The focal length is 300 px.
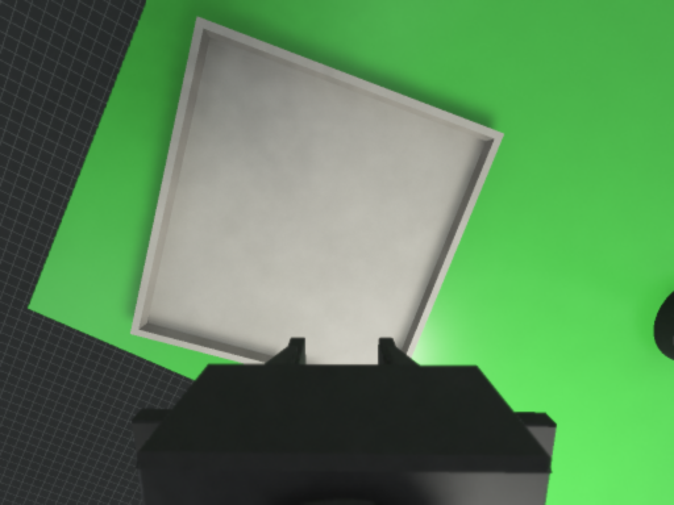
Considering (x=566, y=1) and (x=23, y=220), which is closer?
(x=566, y=1)

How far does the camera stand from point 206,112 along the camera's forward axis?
0.750 ft

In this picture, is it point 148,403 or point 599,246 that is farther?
point 148,403

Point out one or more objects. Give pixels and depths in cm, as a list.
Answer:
- tray (303,208): 24.7 cm

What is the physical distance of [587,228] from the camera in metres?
0.266

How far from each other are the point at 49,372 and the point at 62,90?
2.728 ft

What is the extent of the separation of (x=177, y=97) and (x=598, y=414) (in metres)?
0.485

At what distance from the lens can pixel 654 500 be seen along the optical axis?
0.337 m

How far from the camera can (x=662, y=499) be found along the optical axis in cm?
33.7

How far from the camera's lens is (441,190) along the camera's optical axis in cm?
24.9

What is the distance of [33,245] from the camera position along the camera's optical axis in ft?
2.819

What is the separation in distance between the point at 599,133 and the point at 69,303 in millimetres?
465

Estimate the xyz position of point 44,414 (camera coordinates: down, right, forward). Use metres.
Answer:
(0.522, -0.940, 0.973)

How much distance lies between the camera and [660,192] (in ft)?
0.860

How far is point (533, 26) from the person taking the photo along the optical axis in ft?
0.754

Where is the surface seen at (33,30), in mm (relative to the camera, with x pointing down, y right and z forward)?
(-548, -750, 750)

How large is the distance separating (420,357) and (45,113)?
3.548 feet
